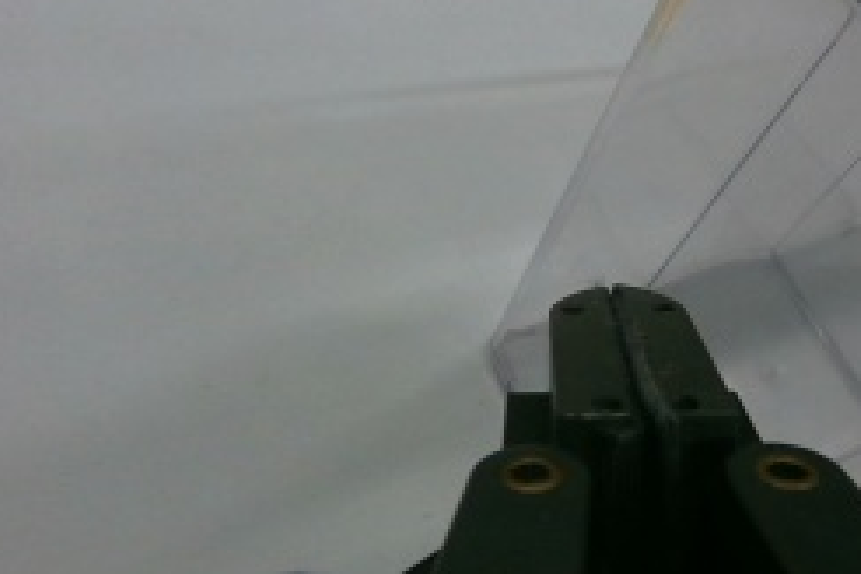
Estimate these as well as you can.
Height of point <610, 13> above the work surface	0 mm
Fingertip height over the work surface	43 mm
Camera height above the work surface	130 mm
